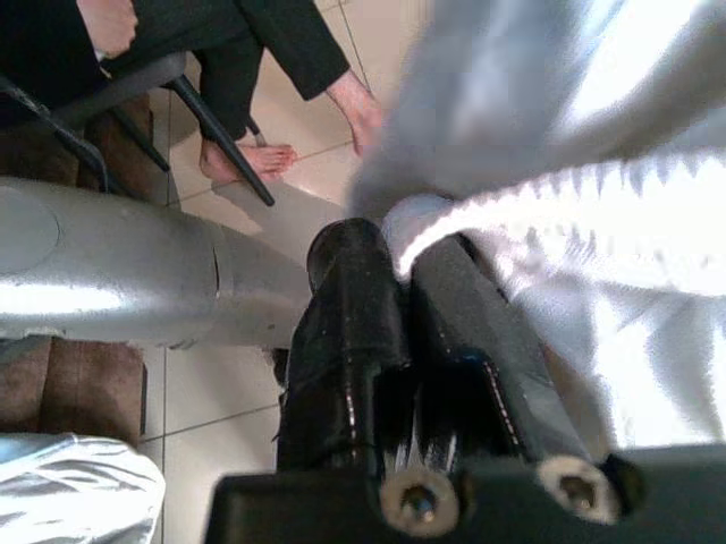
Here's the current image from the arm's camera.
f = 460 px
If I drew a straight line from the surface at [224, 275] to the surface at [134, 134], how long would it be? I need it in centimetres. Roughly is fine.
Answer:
about 83 cm
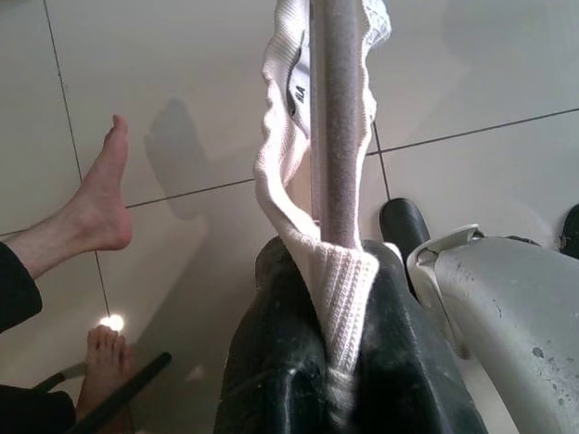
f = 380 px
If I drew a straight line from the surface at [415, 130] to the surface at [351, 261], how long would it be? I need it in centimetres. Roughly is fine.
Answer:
about 61 cm
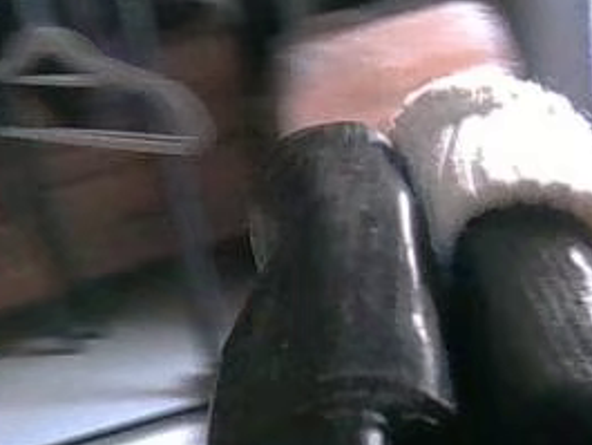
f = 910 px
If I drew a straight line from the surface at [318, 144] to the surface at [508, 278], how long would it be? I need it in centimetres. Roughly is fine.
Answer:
about 2 cm
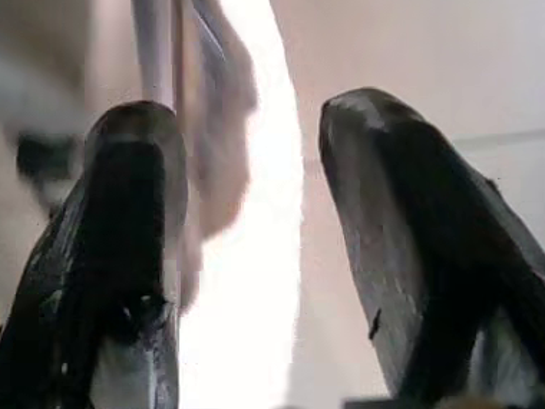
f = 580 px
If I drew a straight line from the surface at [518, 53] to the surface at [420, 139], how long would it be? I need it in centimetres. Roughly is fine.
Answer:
about 93 cm
